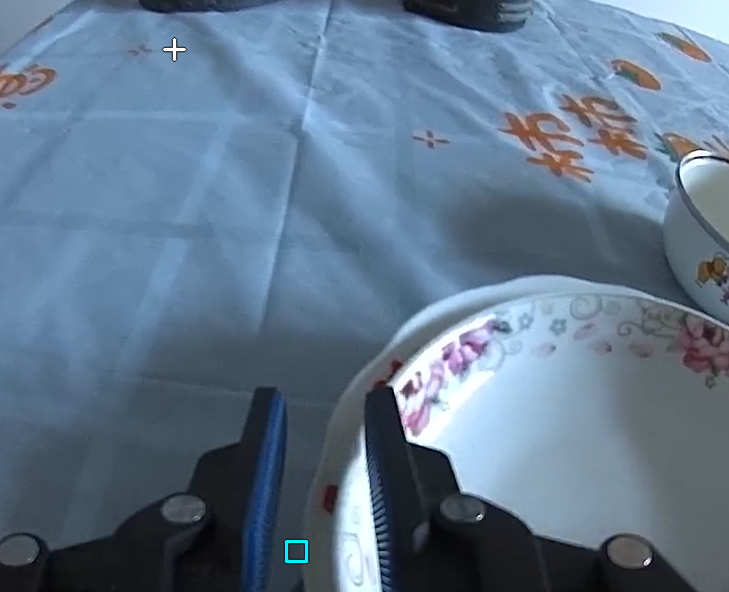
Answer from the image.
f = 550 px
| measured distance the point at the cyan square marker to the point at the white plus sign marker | 378 millimetres |
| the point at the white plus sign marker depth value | 381 millimetres |
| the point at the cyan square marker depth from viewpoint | 153 millimetres |
